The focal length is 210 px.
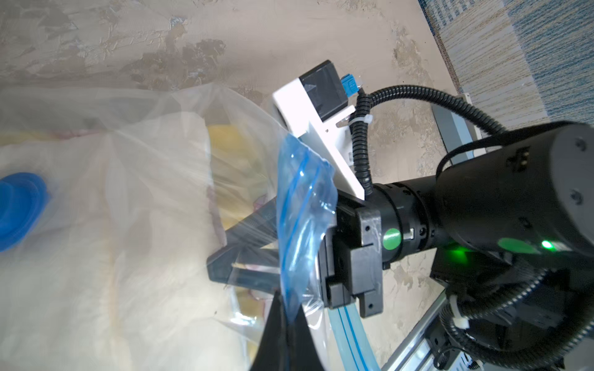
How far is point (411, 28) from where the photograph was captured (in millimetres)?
438

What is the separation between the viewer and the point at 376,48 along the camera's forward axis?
39.6 cm

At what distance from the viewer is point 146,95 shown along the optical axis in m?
0.249

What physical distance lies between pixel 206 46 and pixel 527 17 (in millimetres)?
598

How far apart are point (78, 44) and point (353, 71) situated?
377mm

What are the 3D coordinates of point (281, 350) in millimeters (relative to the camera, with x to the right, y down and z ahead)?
(-3, 48, 64)

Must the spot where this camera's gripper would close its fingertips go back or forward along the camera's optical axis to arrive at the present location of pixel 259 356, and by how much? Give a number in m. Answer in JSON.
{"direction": "back", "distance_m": 0.034}

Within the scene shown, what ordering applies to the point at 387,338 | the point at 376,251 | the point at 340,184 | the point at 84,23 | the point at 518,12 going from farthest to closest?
the point at 518,12, the point at 387,338, the point at 84,23, the point at 340,184, the point at 376,251

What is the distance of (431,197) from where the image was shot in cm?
16.1

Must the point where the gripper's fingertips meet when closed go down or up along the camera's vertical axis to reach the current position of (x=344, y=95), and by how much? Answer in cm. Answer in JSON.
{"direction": "up", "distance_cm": 10.6}

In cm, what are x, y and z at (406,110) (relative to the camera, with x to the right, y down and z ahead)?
(22.8, -13.0, 40.7)

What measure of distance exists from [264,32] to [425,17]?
1.290ft

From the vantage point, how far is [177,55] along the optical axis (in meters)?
0.267

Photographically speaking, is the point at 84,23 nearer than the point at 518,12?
Yes

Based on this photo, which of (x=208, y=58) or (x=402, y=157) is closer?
(x=208, y=58)

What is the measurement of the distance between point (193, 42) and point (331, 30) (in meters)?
0.231

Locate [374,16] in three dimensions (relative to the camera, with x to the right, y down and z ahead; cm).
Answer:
(16.4, -30.0, 40.2)

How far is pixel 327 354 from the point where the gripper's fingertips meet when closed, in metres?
0.272

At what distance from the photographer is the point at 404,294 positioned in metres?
0.359

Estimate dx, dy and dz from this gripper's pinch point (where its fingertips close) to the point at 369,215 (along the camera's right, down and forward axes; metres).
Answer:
(0.048, -0.031, 0.031)

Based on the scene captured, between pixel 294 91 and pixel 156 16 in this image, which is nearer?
pixel 294 91

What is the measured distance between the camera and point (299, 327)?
0.232ft

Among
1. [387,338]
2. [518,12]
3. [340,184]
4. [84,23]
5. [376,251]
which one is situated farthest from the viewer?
[518,12]

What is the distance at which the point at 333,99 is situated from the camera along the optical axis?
0.467ft

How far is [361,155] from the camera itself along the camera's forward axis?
0.150 m

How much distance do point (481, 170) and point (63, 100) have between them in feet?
1.253

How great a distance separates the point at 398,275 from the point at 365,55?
0.375 meters
